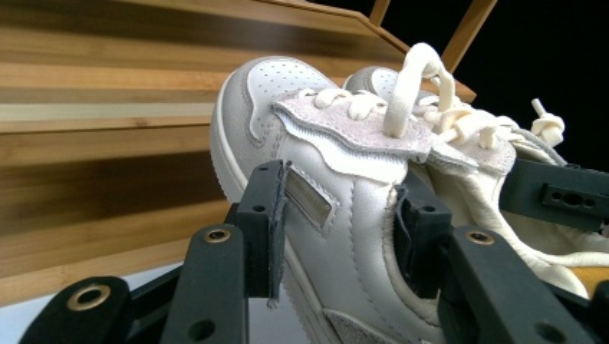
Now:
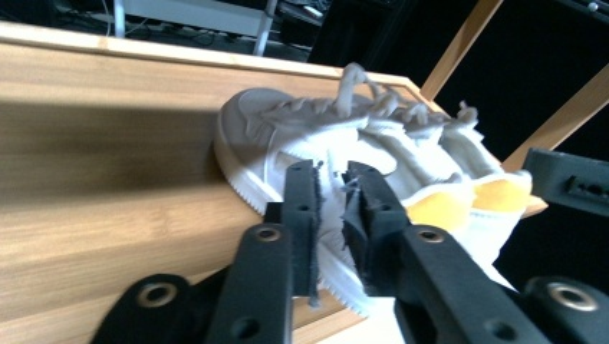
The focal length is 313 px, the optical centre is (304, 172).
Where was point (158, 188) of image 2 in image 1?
[99, 35]
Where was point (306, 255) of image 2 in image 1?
on the gripper
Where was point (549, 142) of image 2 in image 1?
[469, 32]
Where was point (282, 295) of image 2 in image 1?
on the gripper
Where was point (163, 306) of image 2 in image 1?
on the gripper
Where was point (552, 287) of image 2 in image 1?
on the gripper
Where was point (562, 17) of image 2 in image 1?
out of view
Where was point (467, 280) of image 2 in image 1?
on the gripper
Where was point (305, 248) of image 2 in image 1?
on the gripper
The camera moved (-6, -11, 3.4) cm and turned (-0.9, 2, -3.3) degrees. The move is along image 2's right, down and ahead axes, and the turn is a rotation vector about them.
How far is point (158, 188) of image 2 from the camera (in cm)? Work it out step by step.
Same point in image 1: (99, 35)
Lens distortion: small
Without the rotation = (99, 35) rotated by (0.9, -2, 3.3) degrees = (90, 13)
Parallax in y = 13 - 188 = -175 px
Pixels from centre = 13 - 172 = -159 px
Depth = (focal length · move down - pixels from centre · move ahead) / parallax = (313 · (-11) - (-159) · 3.4) / (-175) = (-3443 - (-540.6)) / (-175) = -2902.4 / (-175) = 16.6 cm
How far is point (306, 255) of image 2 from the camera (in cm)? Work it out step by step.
Same point in image 1: it moves with the camera, so can't triangulate
Depth by eye ≈ 7.7 cm
